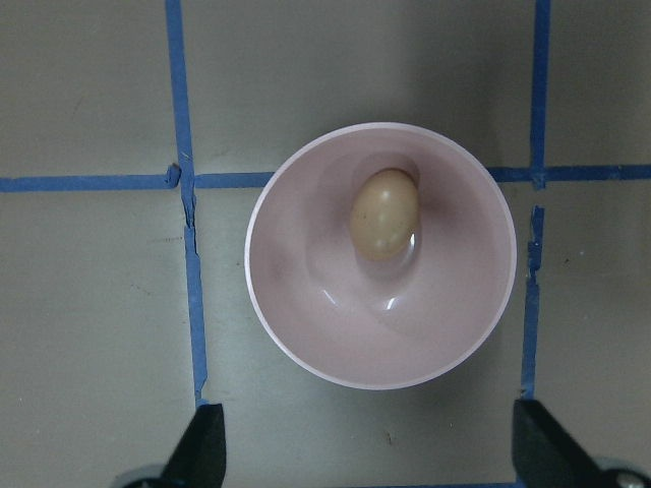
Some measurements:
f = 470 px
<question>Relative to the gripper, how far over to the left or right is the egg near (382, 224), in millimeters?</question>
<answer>Right: 20 mm.</answer>
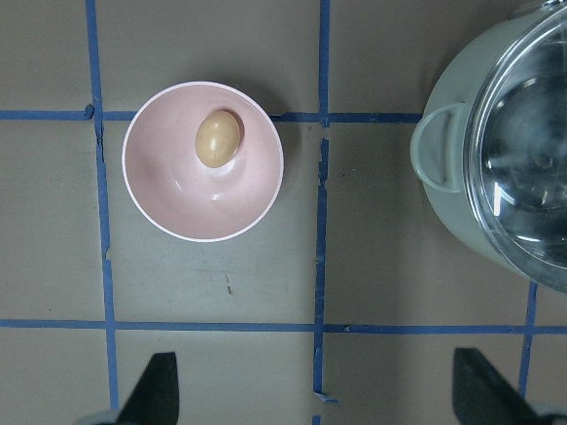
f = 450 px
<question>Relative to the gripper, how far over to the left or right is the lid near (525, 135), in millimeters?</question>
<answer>Right: 228 mm.</answer>
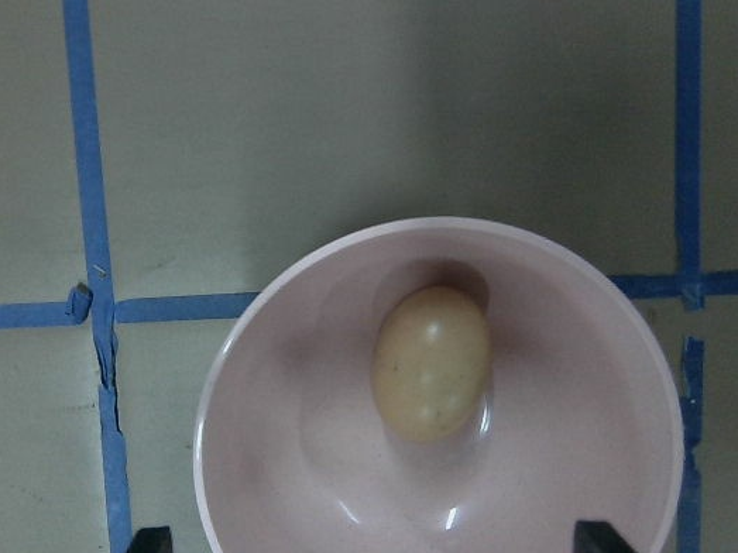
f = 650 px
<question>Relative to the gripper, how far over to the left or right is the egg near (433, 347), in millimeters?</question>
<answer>Right: 28 mm.</answer>
